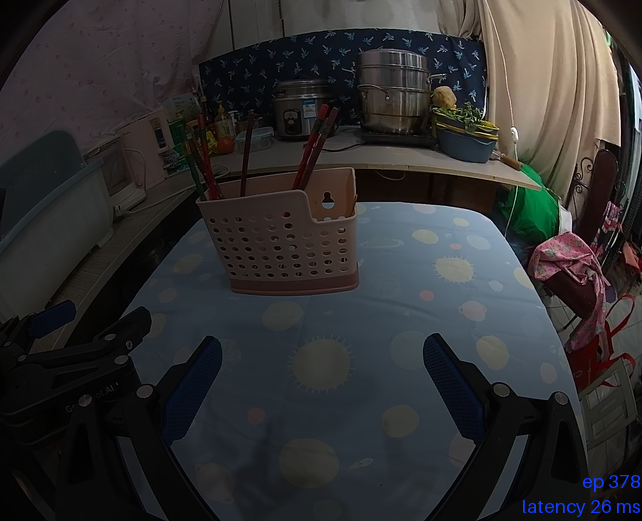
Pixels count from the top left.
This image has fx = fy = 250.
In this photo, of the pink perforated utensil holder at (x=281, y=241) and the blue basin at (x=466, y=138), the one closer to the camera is the pink perforated utensil holder.
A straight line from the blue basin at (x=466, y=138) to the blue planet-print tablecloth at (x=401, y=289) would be 63.1 cm long.
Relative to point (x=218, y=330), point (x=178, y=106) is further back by 56.7 cm.
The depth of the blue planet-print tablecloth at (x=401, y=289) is 32.2 cm.
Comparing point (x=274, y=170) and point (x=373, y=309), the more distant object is point (x=274, y=170).
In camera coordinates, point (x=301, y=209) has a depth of 25.6 cm.
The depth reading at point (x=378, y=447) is 18.0 cm.
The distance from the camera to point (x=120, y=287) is 60.3 cm.
